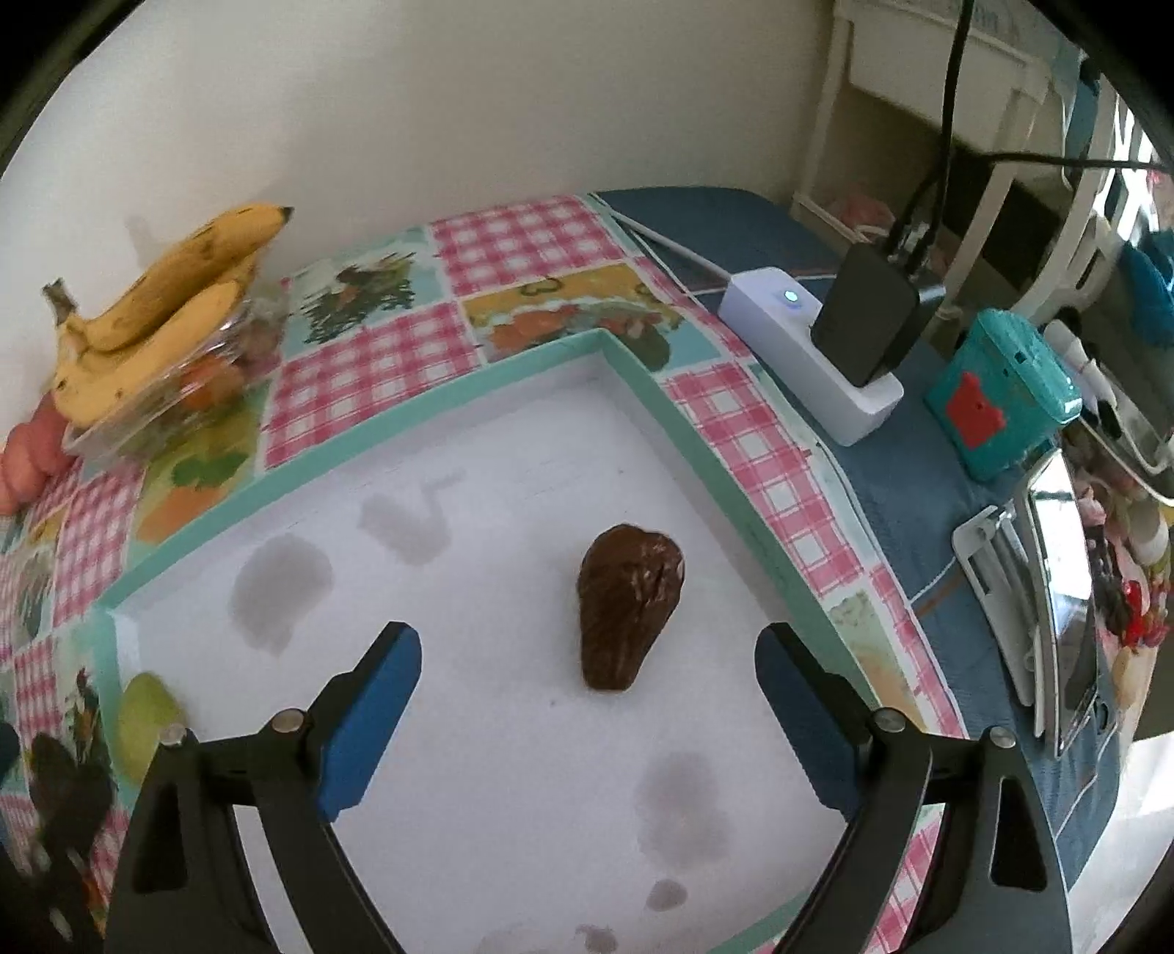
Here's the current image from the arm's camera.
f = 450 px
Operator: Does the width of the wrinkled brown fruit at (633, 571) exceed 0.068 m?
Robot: No
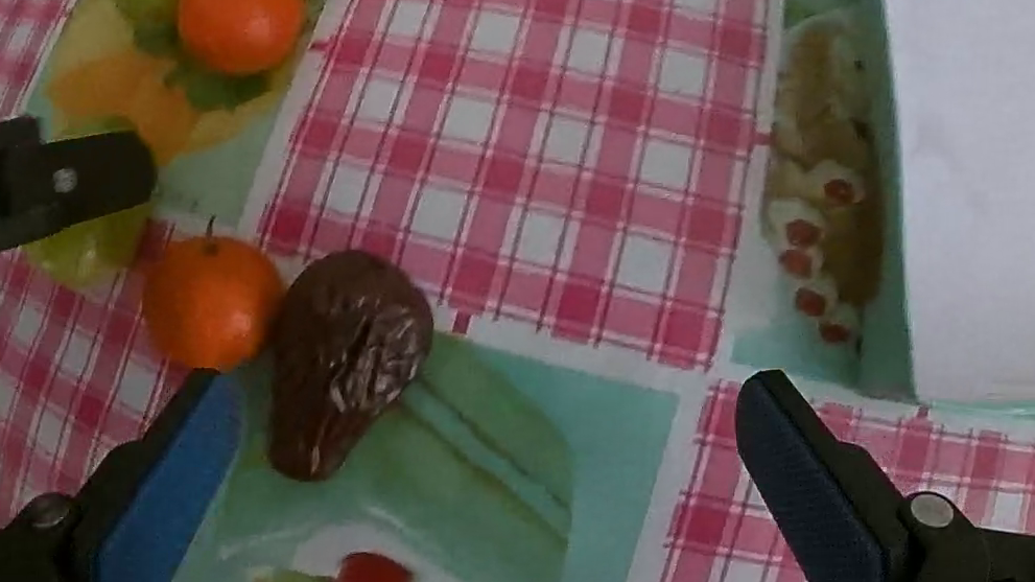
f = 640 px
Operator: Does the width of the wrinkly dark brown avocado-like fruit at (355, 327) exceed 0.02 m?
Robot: Yes
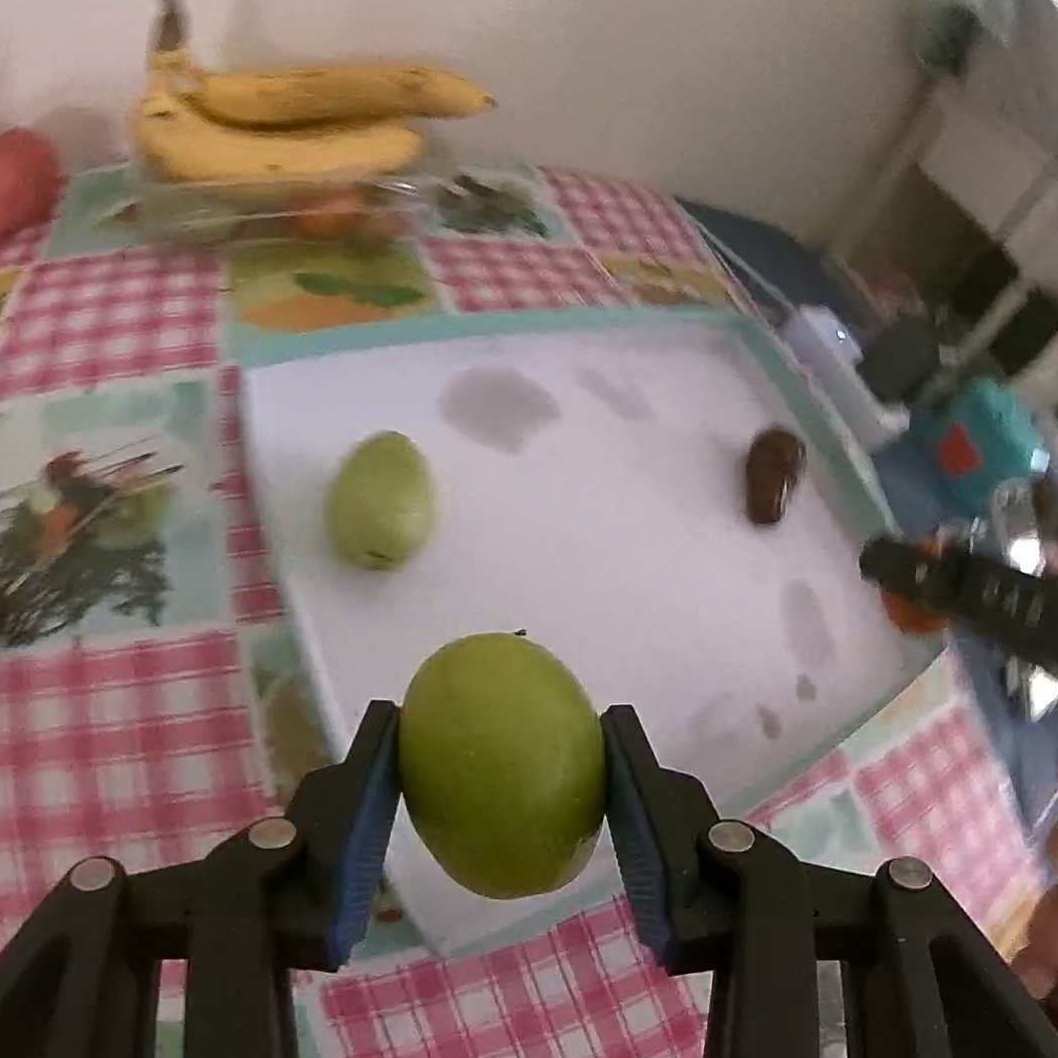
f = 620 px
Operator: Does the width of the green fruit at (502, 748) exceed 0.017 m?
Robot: Yes
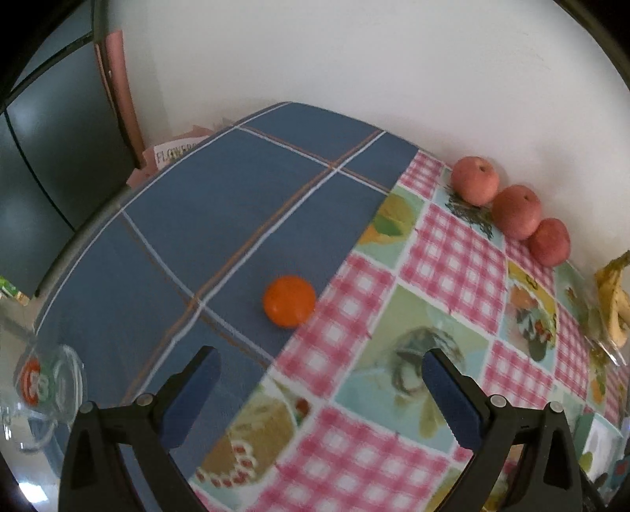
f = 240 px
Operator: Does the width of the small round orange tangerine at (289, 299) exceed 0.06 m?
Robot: No
